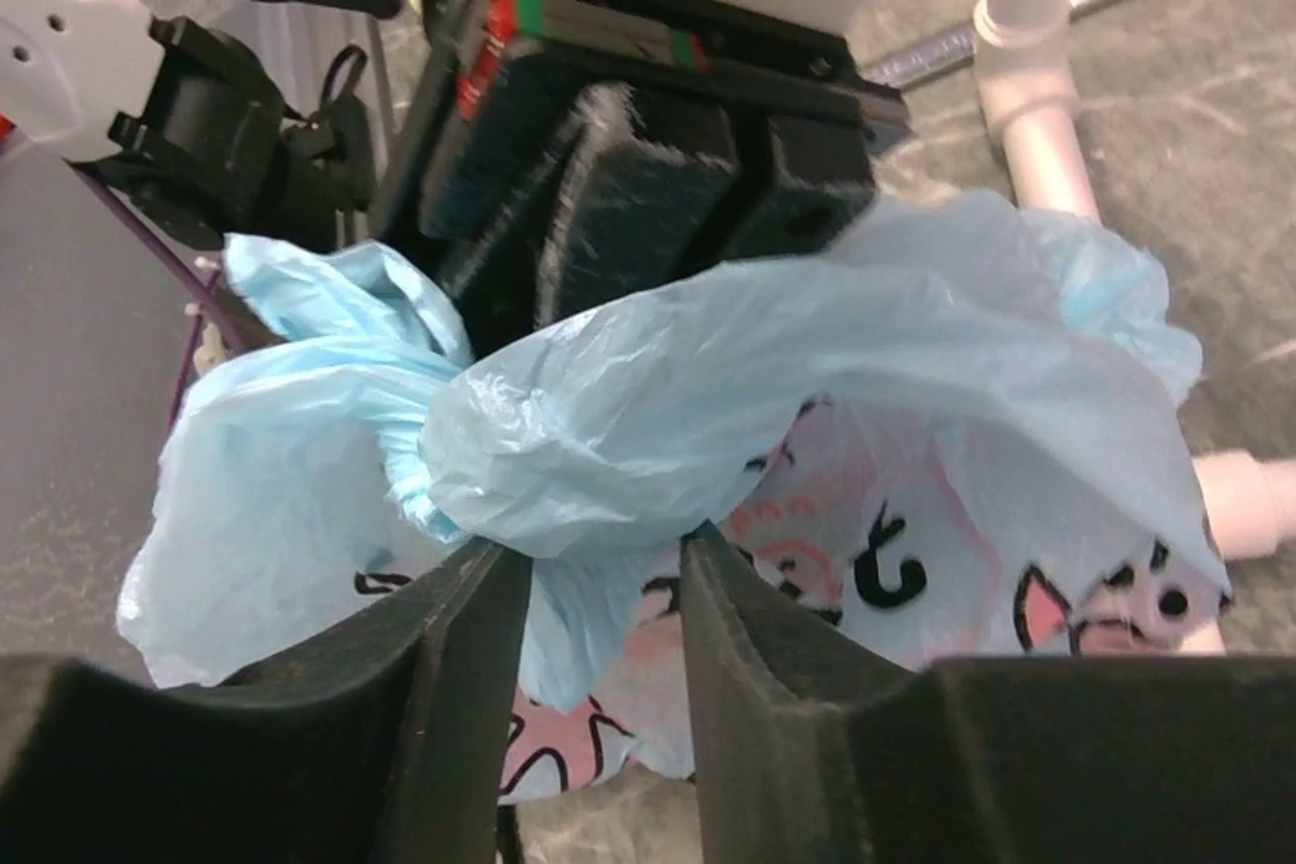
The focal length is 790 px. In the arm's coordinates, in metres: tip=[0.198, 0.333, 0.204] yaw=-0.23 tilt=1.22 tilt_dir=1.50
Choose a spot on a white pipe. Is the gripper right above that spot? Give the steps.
White pipe: pixel (1023, 73)
Spot straight below the gripper: (600, 528)
Gap right in the image ≈ 0.107 m
Gap up in the image ≈ 0.198 m
Image right, in the arm's axes = (cos(yaw), sin(yaw)) = (cos(-0.23), sin(-0.23)) = (0.974, -0.228)
Image up, in the arm's axes = (-sin(yaw), cos(yaw)) = (0.228, 0.974)
Move = gap right · image right + gap up · image up = 0.107 · (0.974, -0.228) + 0.198 · (0.228, 0.974) = (0.149, 0.168) m
Goal = tip + move = (0.198, 0.333) + (0.149, 0.168) = (0.347, 0.501) m
Length of the move = √(0.149² + 0.168²) = 0.225 m
Lined up (within 0.02 m)? 0.225 ≥ 0.02, so no
